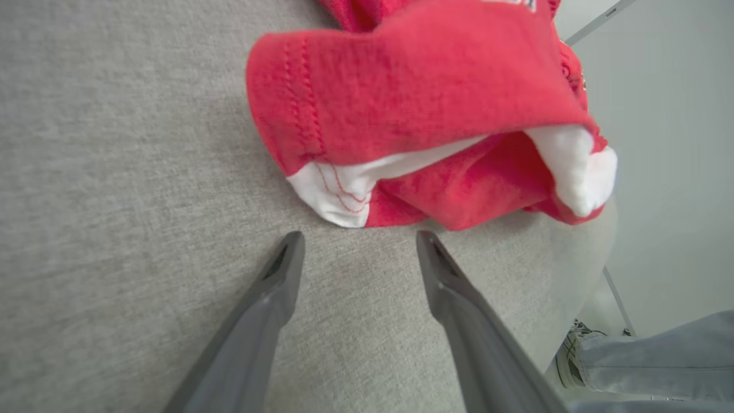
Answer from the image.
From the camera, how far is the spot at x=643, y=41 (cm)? 82.0 cm
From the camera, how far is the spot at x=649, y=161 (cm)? 85.0 cm
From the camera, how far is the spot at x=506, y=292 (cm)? 19.4 cm
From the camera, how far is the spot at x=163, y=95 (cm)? 9.7 cm
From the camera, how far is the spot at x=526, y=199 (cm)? 13.4 cm
